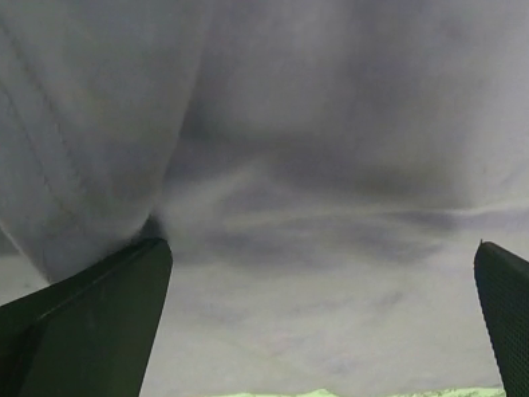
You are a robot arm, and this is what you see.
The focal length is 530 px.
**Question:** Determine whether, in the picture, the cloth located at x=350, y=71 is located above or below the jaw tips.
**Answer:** Above

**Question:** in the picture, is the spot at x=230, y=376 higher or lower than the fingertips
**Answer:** Lower

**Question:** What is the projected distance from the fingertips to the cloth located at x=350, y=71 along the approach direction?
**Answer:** ~14mm

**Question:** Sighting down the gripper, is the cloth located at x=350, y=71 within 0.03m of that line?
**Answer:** No

